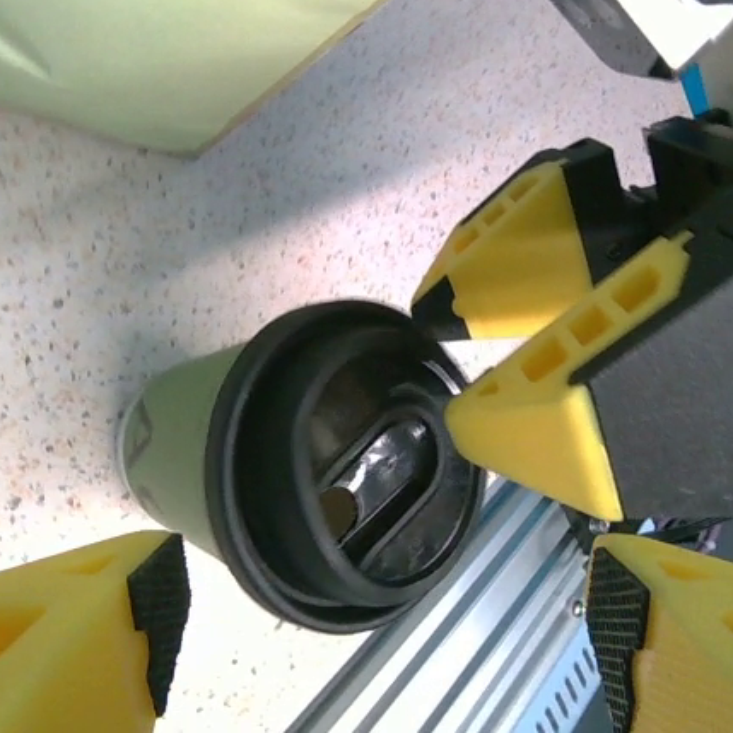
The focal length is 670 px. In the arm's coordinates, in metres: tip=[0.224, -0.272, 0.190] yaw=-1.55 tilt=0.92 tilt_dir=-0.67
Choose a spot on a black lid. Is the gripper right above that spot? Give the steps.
Black lid: pixel (340, 486)
Going straight down, the gripper lands at: (52, 493)
Error right in the picture ≈ 0.038 m
Error up in the picture ≈ 0.006 m
Picture right, in the arm's axes = (cos(yaw), sin(yaw)) = (cos(-1.55), sin(-1.55)) = (0.021, -1.000)
Picture up, in the arm's axes = (-sin(yaw), cos(yaw)) = (1.000, 0.021)
Move = error right × picture right + error up × picture up = 0.038 × (0.021, -1.000) + 0.006 × (1.000, 0.021) = (0.007, -0.038) m
Goal = tip + move = (0.224, -0.272) + (0.007, -0.038) = (0.231, -0.310) m
Length of the move = √(0.007² + (-0.038)²) = 0.039 m
Lined up (within 0.02 m)? 0.039 ≥ 0.02, so no
